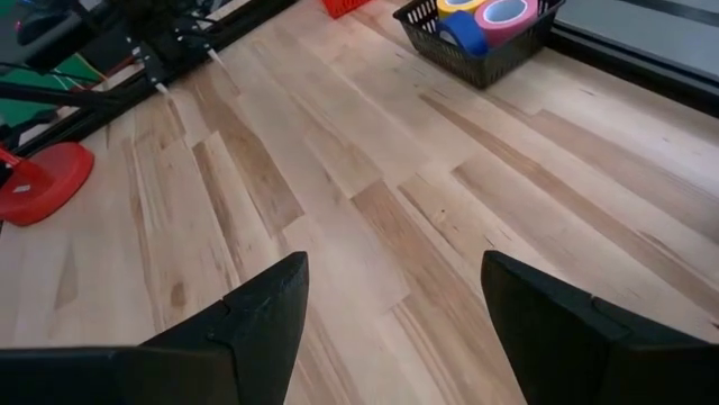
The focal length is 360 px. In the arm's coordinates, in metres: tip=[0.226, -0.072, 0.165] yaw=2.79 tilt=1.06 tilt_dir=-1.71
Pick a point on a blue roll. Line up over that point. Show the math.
Blue roll: at (461, 32)
Where the gripper would land: (474, 384)
Offset right in the picture ≈ 0.049 m (as if seen from straight overhead; perspective puts the point's pixel left of the landing spot)
Offset up in the picture ≈ 0.305 m
Picture right, in the arm's axes = (cos(yaw), sin(yaw)) = (cos(2.79), sin(2.79)) = (-0.939, 0.344)
Picture up, in the arm's axes = (-sin(yaw), cos(yaw)) = (-0.344, -0.939)
Move = offset right × picture right + offset up × picture up = 0.049 × (-0.939, 0.344) + 0.305 × (-0.344, -0.939) = (-0.151, -0.270) m
New position = tip + move = (0.226, -0.072) + (-0.151, -0.270) = (0.075, -0.342) m
Distance to move = √((-0.151)² + (-0.270)²) = 0.309 m
Lined up to begin with (within 0.02 m)? 0.309 ≥ 0.02, so no
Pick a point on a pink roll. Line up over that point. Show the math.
Pink roll: at (502, 16)
Where the gripper would land: (474, 384)
Offset right in the picture ≈ 0.095 m
Offset up in the picture ≈ 0.333 m
Picture right, in the arm's axes = (cos(yaw), sin(yaw)) = (cos(2.79), sin(2.79)) = (-0.939, 0.344)
Picture up, in the arm's axes = (-sin(yaw), cos(yaw)) = (-0.344, -0.939)
Move = offset right × picture right + offset up × picture up = 0.095 × (-0.939, 0.344) + 0.333 × (-0.344, -0.939) = (-0.204, -0.280) m
New position = tip + move = (0.226, -0.072) + (-0.204, -0.280) = (0.022, -0.352) m
Distance to move = √((-0.204)² + (-0.280)²) = 0.346 m
Lined up to begin with (within 0.02 m)? 0.346 ≥ 0.02, so no
